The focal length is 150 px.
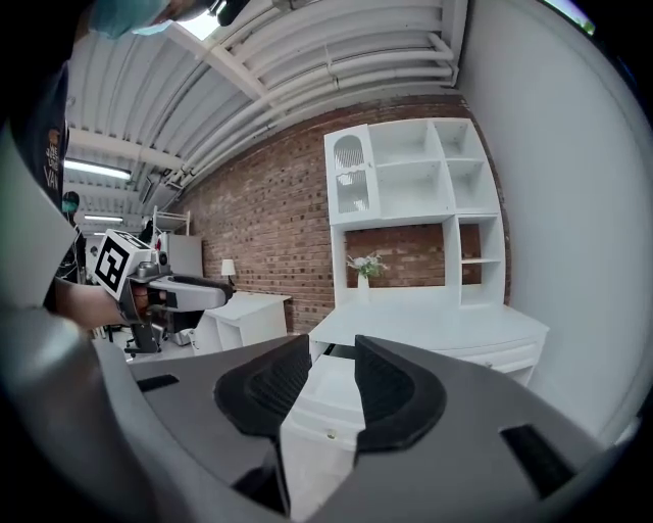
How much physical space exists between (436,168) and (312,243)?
108.1cm

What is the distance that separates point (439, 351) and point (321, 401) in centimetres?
44.0

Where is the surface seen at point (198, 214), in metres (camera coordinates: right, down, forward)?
(-2.207, -0.807, 2.123)

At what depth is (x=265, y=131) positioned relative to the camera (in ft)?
4.77

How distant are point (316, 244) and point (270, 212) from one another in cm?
63.2

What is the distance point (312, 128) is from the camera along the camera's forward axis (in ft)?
4.32

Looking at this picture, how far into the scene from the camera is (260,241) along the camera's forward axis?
1.56 m

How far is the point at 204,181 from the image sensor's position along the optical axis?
2.06 metres

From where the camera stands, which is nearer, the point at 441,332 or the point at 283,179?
the point at 441,332

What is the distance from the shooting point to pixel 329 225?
1280 millimetres

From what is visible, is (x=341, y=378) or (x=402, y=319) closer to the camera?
(x=341, y=378)

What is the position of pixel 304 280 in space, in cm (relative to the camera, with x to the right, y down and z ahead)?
(-21.2, 17.3, 138.2)

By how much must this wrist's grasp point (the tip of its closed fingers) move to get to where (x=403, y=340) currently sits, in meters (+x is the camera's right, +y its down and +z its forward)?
(0.288, 0.242, 0.399)

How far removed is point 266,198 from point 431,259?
1.64 meters

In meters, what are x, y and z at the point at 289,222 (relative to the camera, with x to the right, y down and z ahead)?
(-0.368, -0.373, 1.422)

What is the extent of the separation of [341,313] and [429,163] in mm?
1029

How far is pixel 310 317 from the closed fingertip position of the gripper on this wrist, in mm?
1363

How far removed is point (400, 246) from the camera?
1.08m

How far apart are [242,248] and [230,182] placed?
1002mm

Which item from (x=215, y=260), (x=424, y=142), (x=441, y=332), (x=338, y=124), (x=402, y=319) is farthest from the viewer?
(x=215, y=260)

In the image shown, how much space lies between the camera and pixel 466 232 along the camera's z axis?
87.2 centimetres

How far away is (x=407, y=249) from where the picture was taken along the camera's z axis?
1060 millimetres

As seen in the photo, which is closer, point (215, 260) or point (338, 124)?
point (338, 124)

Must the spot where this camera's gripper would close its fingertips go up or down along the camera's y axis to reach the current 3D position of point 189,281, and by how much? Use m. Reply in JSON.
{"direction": "up", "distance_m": 0.024}

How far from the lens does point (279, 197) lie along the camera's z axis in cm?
146.5

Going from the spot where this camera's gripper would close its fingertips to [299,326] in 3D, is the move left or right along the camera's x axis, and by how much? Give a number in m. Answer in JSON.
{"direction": "left", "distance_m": 0.270}

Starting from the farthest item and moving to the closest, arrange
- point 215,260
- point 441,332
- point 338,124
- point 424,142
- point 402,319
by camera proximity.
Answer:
point 215,260 → point 338,124 → point 424,142 → point 402,319 → point 441,332
